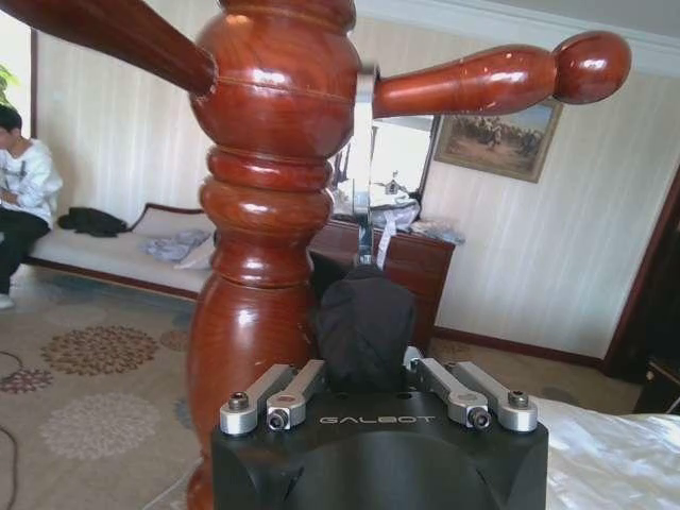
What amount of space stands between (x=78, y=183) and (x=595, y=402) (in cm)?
430.9

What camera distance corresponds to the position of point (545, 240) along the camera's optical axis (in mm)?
3331

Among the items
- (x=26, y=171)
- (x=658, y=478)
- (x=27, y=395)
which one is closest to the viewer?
(x=658, y=478)

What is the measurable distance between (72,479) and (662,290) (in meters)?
3.908

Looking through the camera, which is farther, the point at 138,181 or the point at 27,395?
the point at 138,181

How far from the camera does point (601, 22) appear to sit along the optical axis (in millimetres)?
2879

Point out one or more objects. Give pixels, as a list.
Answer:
- turned pole (276,213)
- black coat (367,315)
- knobbed peg (511,73)

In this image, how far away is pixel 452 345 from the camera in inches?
135.66

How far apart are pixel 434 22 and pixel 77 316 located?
3171 mm

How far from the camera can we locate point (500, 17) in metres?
2.974

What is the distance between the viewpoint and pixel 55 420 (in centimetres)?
179.9

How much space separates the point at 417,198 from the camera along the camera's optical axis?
3250 millimetres

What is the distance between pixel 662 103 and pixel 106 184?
4315 millimetres

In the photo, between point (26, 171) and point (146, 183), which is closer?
point (26, 171)

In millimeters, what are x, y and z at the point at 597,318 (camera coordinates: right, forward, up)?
(2117, 3447, -476)

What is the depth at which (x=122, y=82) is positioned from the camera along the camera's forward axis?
10.537 ft

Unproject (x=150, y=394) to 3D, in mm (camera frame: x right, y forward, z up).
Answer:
(-960, 2085, -671)

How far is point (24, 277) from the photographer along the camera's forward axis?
3.078m
